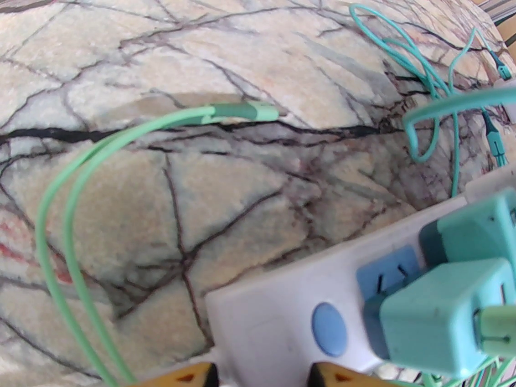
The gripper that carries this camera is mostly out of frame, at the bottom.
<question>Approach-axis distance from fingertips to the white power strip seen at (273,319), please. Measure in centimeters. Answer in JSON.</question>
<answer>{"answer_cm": 0.9}</answer>
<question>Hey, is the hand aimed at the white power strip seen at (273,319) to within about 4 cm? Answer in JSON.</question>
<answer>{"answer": true}</answer>
